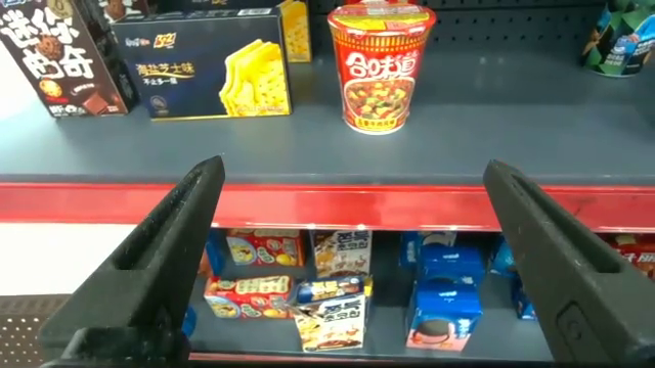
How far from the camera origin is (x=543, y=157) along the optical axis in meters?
0.309

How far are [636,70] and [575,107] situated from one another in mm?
126

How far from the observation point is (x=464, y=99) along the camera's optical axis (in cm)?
38.8

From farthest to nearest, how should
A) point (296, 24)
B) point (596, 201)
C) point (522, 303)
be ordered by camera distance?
point (522, 303) > point (296, 24) > point (596, 201)

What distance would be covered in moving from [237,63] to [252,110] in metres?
0.052

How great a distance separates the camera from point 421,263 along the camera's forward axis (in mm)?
574

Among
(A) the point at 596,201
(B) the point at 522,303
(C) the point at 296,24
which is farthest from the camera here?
(B) the point at 522,303

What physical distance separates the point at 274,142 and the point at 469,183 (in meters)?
0.183

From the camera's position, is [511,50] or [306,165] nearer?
[306,165]

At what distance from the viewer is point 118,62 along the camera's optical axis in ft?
1.202

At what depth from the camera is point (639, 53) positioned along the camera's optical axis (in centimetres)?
39.9

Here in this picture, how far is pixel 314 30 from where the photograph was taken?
1.553ft

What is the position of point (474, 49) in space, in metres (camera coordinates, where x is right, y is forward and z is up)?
(0.217, 0.490, 0.204)

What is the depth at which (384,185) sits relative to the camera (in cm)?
29.0

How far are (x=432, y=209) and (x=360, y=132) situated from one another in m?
0.107

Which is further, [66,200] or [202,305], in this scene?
[202,305]

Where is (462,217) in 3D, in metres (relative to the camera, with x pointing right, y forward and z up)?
(0.117, 0.291, -0.023)

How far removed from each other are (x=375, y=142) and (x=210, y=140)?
164 mm

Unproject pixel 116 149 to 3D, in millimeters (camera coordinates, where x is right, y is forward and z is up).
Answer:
(-208, 338, 40)

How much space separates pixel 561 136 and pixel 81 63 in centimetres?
48.8

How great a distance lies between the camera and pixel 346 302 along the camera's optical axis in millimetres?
491

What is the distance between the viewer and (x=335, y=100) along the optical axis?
1.286 ft

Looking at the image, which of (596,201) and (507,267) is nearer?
(596,201)
